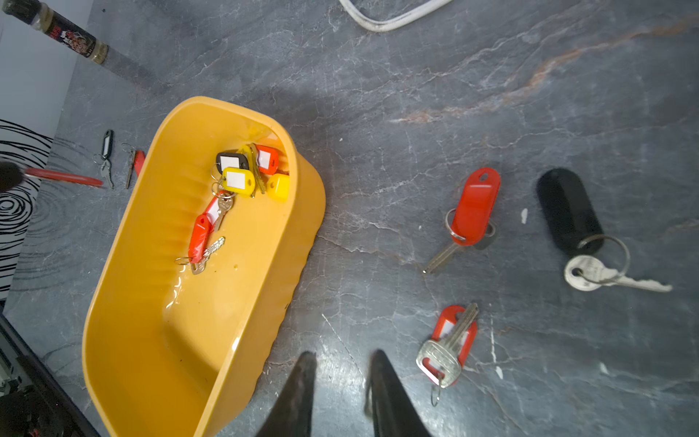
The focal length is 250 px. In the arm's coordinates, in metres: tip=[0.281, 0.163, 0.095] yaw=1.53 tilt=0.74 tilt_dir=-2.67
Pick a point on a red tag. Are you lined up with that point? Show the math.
Red tag: at (474, 208)
Going straight down, the gripper lands at: (394, 314)
Error right in the image ≈ 0.054 m
Error up in the image ≈ 0.065 m
Image right, in the arm's axes = (cos(yaw), sin(yaw)) = (cos(1.53), sin(1.53)) = (0.041, 0.999)
Image up, in the arm's axes = (-sin(yaw), cos(yaw)) = (-0.999, 0.041)
Move = error right * image right + error up * image up = 0.054 * (0.041, 0.999) + 0.065 * (-0.999, 0.041) = (-0.063, 0.057) m
New position = tip + move = (0.281, 0.163) + (-0.063, 0.057) = (0.218, 0.220) m
Length of the move = sqrt((-0.063)^2 + 0.057^2) = 0.085 m
Lined up (within 0.02 m)? 0.085 >= 0.02, so no
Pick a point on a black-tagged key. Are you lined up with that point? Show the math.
Black-tagged key: at (569, 213)
Going straight down, the gripper lands at: (394, 314)
Error right in the image ≈ 0.103 m
Error up in the image ≈ 0.060 m
Image right, in the arm's axes = (cos(yaw), sin(yaw)) = (cos(1.53), sin(1.53)) = (0.041, 0.999)
Image up, in the arm's axes = (-sin(yaw), cos(yaw)) = (-0.999, 0.041)
Move = error right * image right + error up * image up = 0.103 * (0.041, 0.999) + 0.060 * (-0.999, 0.041) = (-0.056, 0.105) m
New position = tip + move = (0.281, 0.163) + (-0.056, 0.105) = (0.225, 0.268) m
Length of the move = sqrt((-0.056)^2 + 0.105^2) = 0.119 m
Lined up (within 0.02 m)? 0.119 >= 0.02, so no
